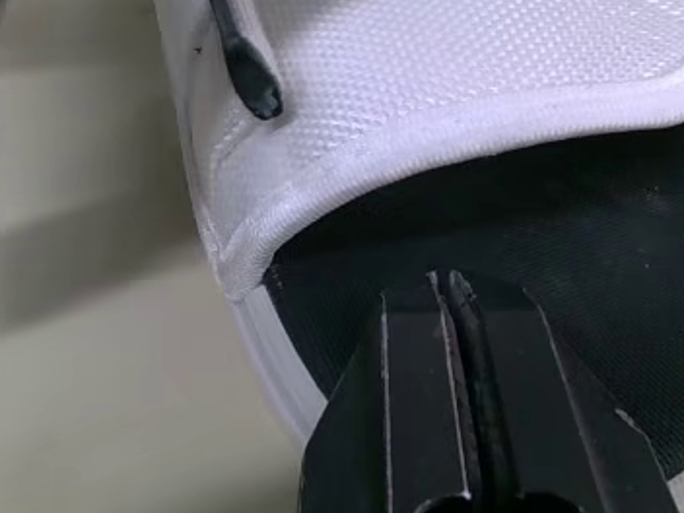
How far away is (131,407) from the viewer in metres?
0.110

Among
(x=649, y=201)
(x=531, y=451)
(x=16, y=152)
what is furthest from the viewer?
(x=16, y=152)

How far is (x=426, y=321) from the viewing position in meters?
0.082

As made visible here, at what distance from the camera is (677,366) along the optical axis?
0.099 meters

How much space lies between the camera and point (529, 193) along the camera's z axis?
11.0 centimetres

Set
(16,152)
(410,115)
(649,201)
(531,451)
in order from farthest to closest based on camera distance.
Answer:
(16,152) > (649,201) > (410,115) > (531,451)

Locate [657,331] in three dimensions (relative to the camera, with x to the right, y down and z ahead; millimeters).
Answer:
(43, 10, 101)

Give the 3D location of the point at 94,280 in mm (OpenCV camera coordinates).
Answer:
(-40, 4, 127)

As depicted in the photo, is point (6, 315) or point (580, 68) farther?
point (6, 315)

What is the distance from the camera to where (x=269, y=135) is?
0.097 meters

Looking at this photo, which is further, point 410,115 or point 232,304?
point 232,304

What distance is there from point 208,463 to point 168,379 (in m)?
0.015

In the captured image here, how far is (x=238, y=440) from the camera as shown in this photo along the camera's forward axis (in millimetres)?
106

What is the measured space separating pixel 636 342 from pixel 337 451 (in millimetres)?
51

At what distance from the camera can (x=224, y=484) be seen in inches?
4.00

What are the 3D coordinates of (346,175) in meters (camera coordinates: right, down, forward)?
(0.001, -0.010, 0.090)

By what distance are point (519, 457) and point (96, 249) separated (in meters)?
0.092

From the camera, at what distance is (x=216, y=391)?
111 millimetres

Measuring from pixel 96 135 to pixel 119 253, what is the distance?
0.110 ft

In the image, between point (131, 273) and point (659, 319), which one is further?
point (131, 273)

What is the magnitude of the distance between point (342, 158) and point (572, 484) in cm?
4.7

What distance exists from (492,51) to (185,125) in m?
0.048

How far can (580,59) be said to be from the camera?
3.73 inches
